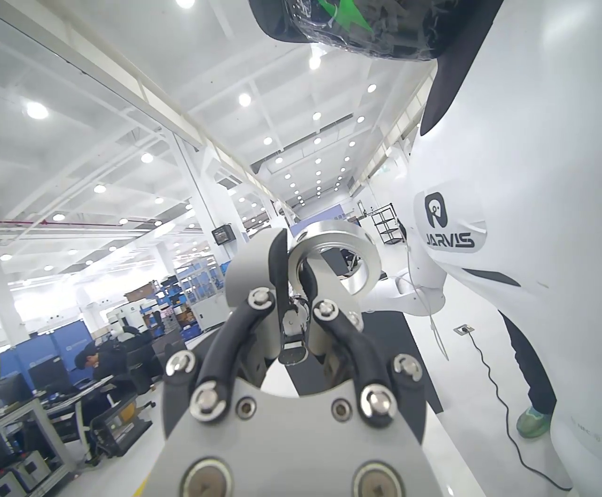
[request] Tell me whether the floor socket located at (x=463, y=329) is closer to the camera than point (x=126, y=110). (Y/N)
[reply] Y
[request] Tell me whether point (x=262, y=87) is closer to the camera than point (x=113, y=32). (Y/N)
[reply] N
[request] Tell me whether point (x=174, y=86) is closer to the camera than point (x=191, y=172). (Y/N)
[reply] Y
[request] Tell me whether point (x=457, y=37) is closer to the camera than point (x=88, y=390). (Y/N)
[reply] Y
